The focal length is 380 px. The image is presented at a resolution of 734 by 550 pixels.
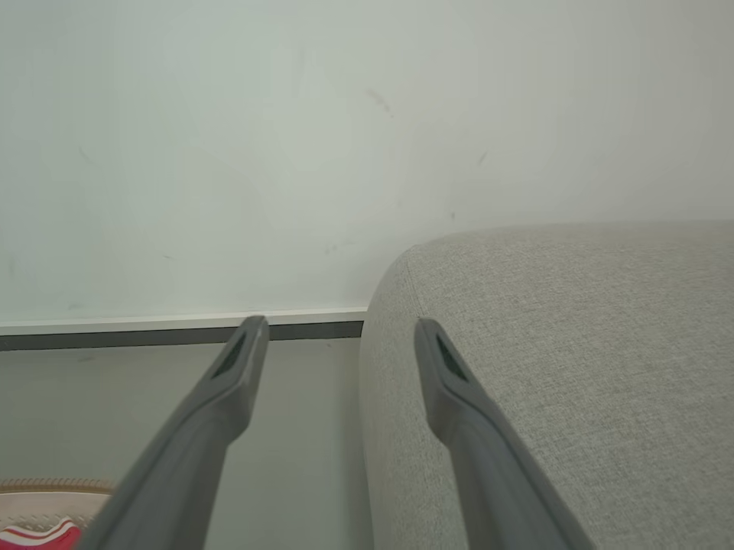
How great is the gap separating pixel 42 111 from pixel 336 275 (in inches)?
19.16

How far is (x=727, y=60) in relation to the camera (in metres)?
0.538

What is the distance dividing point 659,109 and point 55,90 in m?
0.849

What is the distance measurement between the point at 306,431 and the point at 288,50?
21.23 inches

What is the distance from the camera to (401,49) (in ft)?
1.645

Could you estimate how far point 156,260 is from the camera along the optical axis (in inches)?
24.42

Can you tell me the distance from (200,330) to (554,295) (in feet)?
2.086

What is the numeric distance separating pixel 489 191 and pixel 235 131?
39.5 cm

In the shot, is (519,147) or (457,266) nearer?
(457,266)

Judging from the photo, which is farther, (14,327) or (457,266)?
(14,327)

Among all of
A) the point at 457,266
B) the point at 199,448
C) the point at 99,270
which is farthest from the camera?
the point at 99,270

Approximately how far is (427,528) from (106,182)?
62.2 cm

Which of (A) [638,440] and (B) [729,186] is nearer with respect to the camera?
(A) [638,440]

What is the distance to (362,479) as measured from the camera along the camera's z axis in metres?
0.502

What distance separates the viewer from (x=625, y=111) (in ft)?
1.861

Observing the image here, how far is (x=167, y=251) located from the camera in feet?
2.012

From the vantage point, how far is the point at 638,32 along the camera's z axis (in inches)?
20.23

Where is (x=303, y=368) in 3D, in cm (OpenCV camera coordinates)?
(-12.2, 17.6, 68.1)

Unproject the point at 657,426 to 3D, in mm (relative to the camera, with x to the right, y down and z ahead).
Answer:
(139, 72, 175)

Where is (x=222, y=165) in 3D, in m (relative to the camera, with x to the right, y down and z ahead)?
(-0.215, -0.163, 0.553)

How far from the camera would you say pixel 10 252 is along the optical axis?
0.584 m

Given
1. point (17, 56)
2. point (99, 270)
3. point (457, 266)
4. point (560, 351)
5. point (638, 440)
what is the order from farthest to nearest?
point (99, 270)
point (17, 56)
point (457, 266)
point (560, 351)
point (638, 440)

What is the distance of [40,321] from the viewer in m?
0.657
